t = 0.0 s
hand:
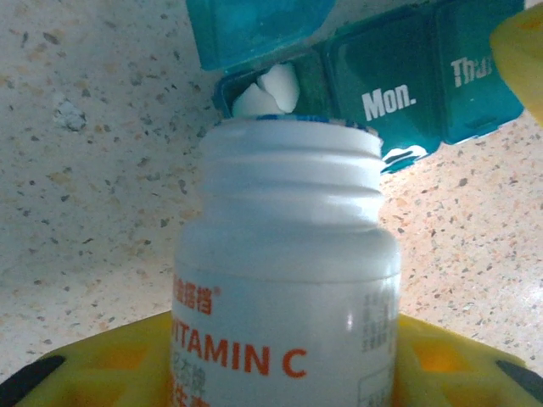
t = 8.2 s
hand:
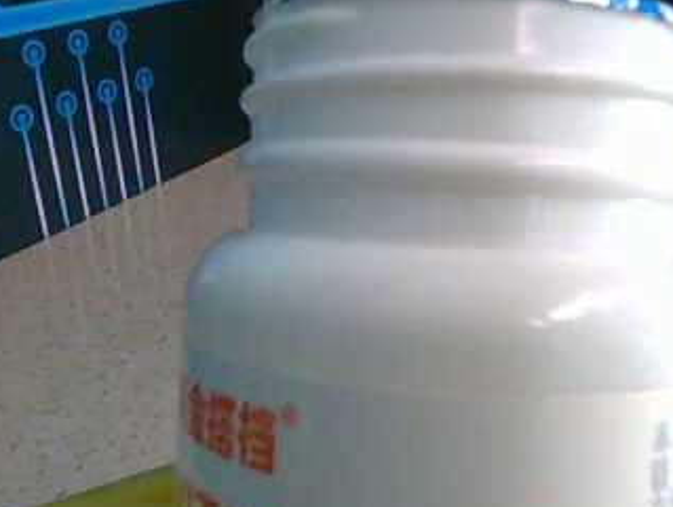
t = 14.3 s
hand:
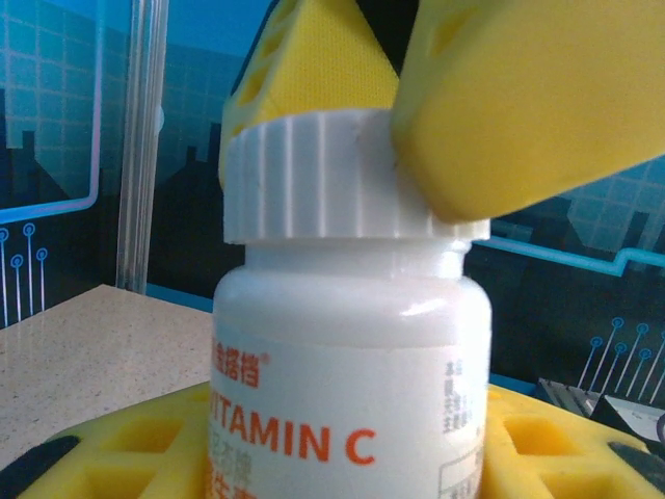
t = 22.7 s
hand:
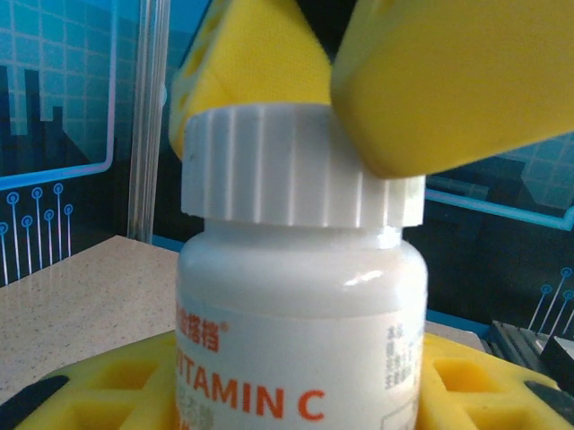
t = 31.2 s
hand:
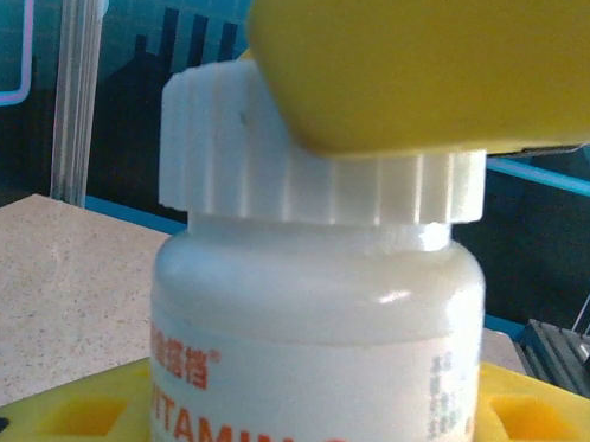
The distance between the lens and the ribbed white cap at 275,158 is 4.6 cm.
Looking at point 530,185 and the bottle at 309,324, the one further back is point 530,185.
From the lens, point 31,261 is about 52.3 cm away.
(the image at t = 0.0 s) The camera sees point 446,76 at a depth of 8.8 cm.
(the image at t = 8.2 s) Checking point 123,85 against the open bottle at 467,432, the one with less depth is the open bottle at 467,432.
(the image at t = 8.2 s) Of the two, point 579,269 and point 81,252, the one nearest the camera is point 579,269.
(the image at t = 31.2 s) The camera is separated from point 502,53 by 3.1 cm.
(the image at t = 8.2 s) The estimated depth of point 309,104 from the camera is 5.3 cm.
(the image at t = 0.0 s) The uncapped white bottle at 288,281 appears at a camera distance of 4.6 cm.
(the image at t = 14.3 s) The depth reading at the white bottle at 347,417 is 4.8 cm.
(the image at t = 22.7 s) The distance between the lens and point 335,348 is 4.9 cm.
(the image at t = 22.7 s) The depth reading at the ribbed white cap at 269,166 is 4.8 cm.
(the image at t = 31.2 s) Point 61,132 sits 67.5 cm from the camera.
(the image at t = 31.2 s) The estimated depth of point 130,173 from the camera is 71.5 cm.
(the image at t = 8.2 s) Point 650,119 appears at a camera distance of 5.3 cm.
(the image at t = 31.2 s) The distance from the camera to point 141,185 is 71.9 cm.
